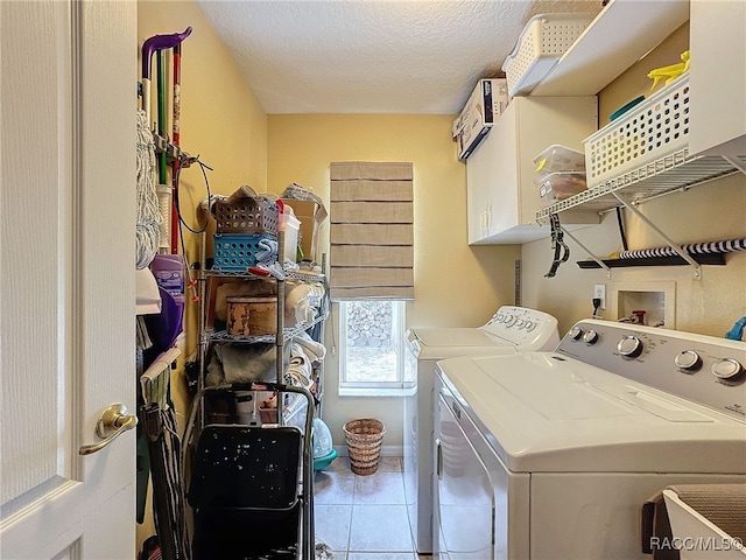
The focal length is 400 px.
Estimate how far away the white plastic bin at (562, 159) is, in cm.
158.6
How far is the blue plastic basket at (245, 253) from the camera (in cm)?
162.6
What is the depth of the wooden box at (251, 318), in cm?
168.8
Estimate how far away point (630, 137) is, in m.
1.115
